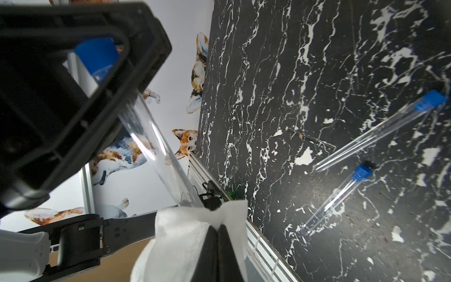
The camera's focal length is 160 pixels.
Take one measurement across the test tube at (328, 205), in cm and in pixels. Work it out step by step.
Actual size ≈ 16.9 cm
Opposite edges: (301, 233), (370, 164)
Size in pixels = √((370 − 301)² + (233 − 164)²) = 98 px
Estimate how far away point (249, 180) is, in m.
0.43
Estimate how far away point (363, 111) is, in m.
0.23
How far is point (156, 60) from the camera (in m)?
0.07
